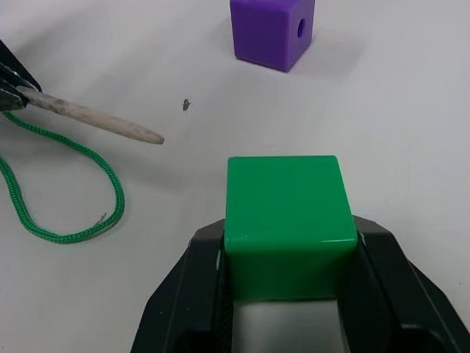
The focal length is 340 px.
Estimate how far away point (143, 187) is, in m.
0.115
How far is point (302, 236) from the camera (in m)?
0.072
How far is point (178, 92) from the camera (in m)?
0.147
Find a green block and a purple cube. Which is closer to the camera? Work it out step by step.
Green block: pixel (291, 232), depth ≈ 7.3 cm
Purple cube: pixel (271, 28), depth ≈ 13.7 cm
Compare the depths: 7.3 < 13.7
Closer: green block
